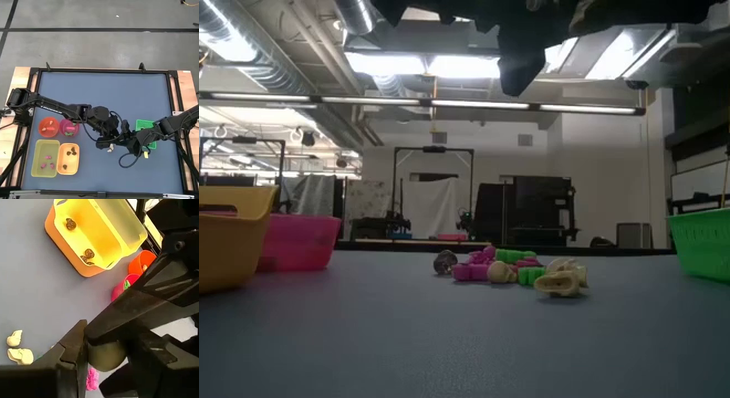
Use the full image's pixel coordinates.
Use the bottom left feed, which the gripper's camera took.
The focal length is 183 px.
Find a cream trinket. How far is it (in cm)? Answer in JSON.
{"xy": [104, 355], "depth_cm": 8.3}
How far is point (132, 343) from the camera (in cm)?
8.5
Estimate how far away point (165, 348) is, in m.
0.07
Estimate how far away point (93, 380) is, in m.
0.28
